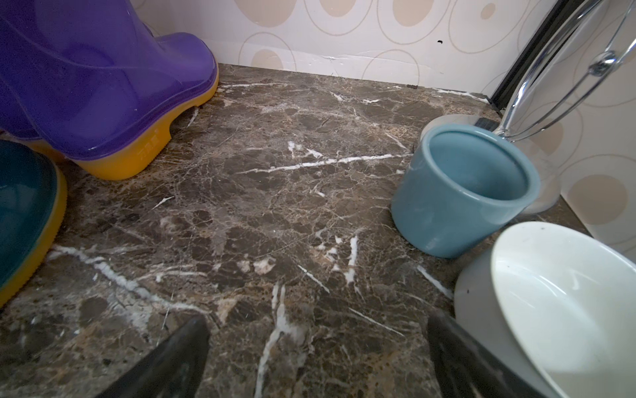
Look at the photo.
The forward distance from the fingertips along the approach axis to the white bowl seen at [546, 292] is 56 millimeters.
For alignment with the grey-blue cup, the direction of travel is right.
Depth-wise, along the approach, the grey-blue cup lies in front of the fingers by 111 millimeters.
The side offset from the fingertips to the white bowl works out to 168 millimeters to the right.
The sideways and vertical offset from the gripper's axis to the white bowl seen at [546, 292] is 168 millimeters to the right and 43 millimeters down.
